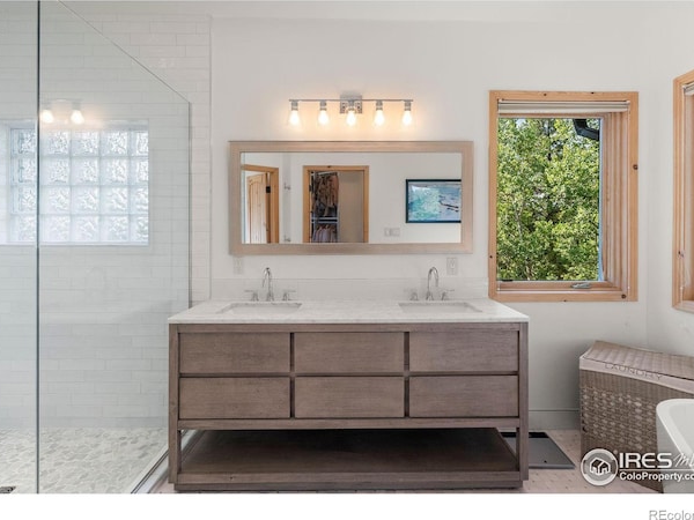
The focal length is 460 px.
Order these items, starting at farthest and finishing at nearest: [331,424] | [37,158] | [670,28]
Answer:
[670,28] → [331,424] → [37,158]

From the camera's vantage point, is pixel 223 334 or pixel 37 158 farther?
pixel 223 334

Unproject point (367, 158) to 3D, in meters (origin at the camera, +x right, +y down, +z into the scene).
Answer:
(0.12, -0.62, 2.84)

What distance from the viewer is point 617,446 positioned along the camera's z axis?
2325 millimetres

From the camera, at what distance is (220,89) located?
2834mm

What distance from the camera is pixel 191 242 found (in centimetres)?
287

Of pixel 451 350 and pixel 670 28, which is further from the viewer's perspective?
pixel 670 28

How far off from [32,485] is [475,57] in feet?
10.0

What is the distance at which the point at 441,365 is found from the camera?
220cm

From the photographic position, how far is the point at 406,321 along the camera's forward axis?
7.18 ft

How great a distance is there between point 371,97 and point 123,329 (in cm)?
191

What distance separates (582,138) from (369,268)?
1.65 metres

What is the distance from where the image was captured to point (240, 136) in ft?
9.32

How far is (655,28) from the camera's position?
2.72 meters

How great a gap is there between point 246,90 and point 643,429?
283 cm

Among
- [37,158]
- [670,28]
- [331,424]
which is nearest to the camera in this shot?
[37,158]

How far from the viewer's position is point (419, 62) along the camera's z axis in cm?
282

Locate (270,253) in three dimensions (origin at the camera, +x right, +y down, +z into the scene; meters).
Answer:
(-0.47, -0.04, 2.84)

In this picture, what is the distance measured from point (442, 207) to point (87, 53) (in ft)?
6.46

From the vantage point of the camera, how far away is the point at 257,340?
2197mm

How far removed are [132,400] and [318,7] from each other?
2.36 meters

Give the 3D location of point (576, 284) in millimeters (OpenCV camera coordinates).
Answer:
(1488, 161, 2972)

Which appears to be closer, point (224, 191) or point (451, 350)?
point (451, 350)
